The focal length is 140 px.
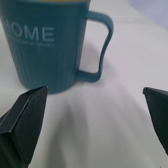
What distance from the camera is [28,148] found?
6.7 centimetres

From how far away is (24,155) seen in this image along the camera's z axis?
0.206 feet

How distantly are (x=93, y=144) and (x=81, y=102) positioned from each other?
0.157 feet

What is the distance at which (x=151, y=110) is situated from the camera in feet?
0.302

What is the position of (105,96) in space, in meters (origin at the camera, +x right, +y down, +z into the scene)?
(0.025, 0.015, 0.167)

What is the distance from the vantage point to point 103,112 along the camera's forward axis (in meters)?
0.150

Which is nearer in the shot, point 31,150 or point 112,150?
point 31,150

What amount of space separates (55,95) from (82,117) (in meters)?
0.041

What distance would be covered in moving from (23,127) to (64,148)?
0.065 metres

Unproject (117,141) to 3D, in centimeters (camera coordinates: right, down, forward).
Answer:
(3.1, 5.3, 12.8)

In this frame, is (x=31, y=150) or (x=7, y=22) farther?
(x=7, y=22)

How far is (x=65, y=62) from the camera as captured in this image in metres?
0.130

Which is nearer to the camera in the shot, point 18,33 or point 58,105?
point 18,33

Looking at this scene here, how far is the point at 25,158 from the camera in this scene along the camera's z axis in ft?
0.207

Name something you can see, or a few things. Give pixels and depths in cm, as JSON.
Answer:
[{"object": "mug", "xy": [48, 45], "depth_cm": 10.9}]

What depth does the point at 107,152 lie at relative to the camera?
0.120 metres

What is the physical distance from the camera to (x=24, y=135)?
0.063m

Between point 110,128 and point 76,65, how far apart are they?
2.89 inches
